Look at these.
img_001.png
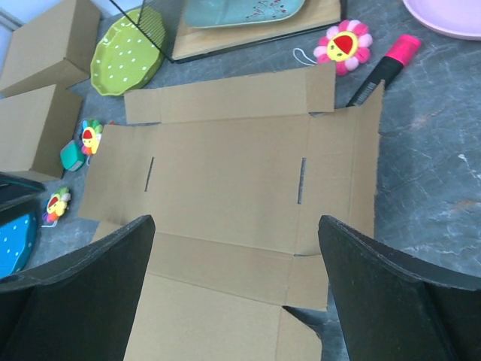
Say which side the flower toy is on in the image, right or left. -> Right.
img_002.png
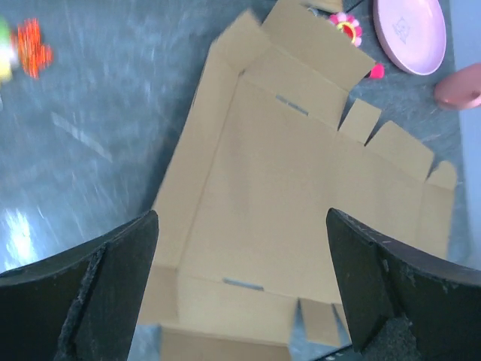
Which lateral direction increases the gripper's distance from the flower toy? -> Left.
